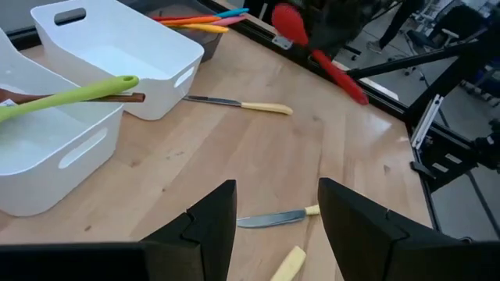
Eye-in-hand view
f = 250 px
Carrying the green spoon at column 67, row 98 to the knife at column 273, row 218 means a horizontal move to the right in the frame.
Gripper direction (vertical, image) to get away from the green spoon at column 67, row 98: down.
the on-screen vertical direction for getting the green spoon at column 67, row 98 to the knife at column 273, row 218 is down
